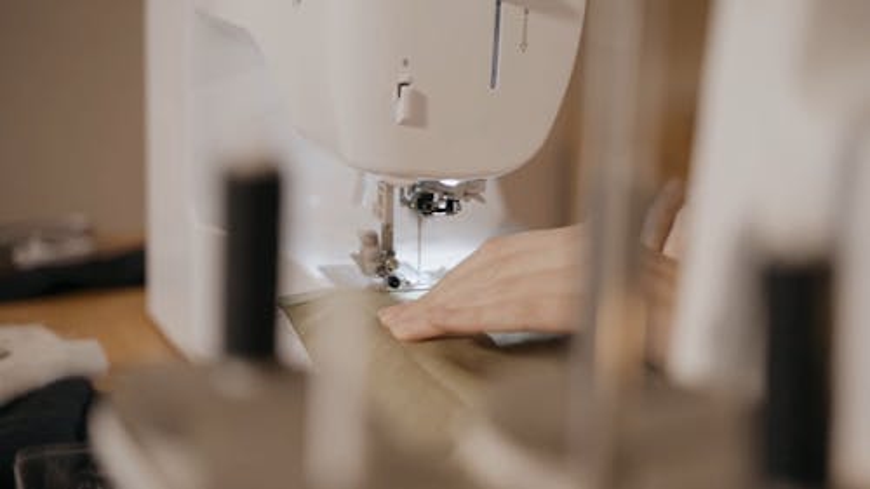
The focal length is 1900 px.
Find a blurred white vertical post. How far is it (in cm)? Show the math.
Position in the image: (338, 402)
Opposite edges: (333, 488), (347, 294)
Apparent span = sqrt((347 - 333)**2 + (488 - 294)**2) = 195 px
True span ~ 7.0 cm
Distance = focal length * true span / apparent span = 1900 * 7.0 / 195 = 68.2 cm
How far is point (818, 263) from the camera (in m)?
0.609
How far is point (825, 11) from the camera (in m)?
0.718
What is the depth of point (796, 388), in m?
0.617
